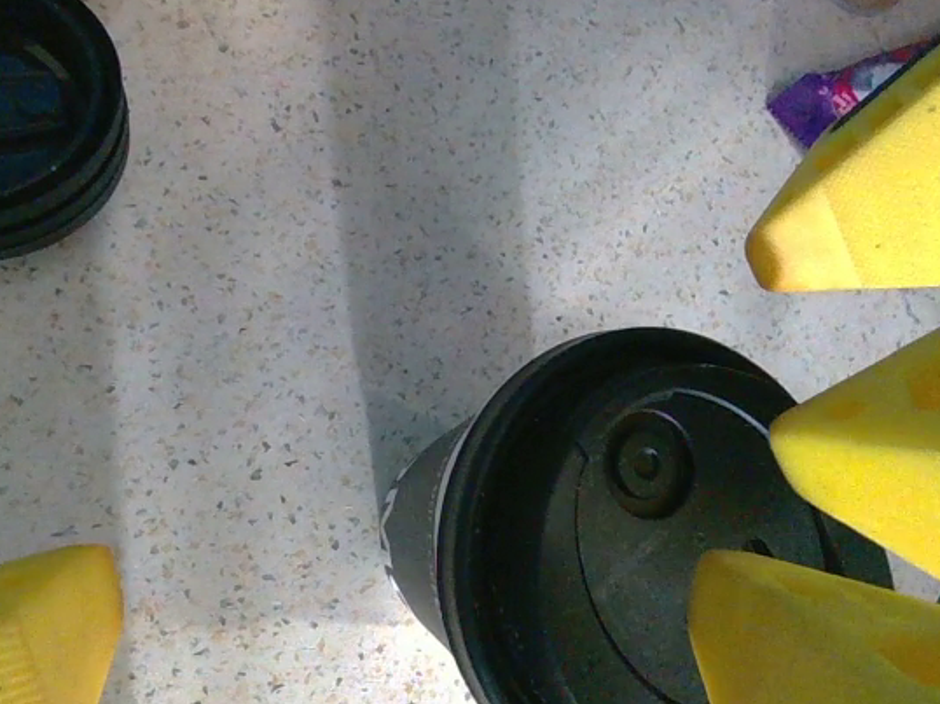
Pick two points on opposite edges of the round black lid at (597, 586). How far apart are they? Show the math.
Actual size ≈ 8.1 cm
Edges: (483, 703), (787, 393)
Size in pixels = √((787 - 483)² + (703 - 393)²) = 434 px
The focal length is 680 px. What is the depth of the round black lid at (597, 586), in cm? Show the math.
Distance from the camera = focal length · actual size / size in pixels = 680 · 8.1 / 434 = 12.7 cm
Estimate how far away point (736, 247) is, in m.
0.296
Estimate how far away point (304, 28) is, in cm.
26.9
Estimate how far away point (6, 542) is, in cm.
20.1
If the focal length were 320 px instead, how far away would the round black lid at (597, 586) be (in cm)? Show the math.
Distance from the camera = focal length · actual size / size in pixels = 320 · 8.1 / 434 = 6.0 cm
